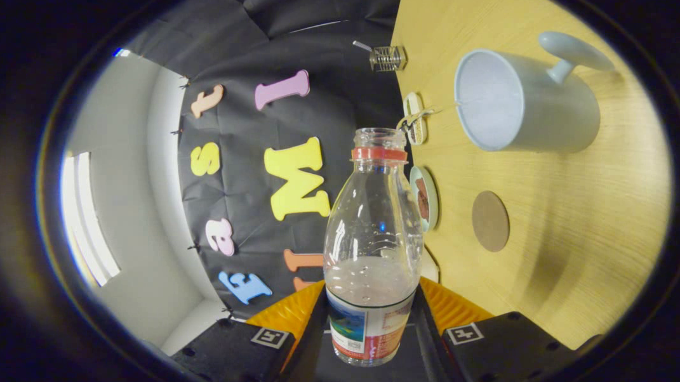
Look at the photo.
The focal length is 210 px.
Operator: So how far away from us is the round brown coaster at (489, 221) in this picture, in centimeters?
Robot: About 27 centimeters.
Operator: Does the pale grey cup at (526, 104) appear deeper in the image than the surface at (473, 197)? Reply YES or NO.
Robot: NO.
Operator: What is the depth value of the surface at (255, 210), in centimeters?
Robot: About 98 centimeters.
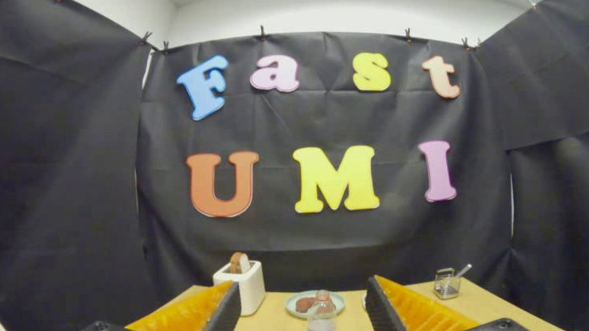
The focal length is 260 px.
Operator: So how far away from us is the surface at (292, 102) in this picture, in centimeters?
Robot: About 119 centimeters.
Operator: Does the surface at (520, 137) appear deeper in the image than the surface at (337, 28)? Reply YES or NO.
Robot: NO.
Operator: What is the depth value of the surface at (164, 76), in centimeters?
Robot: About 126 centimeters.
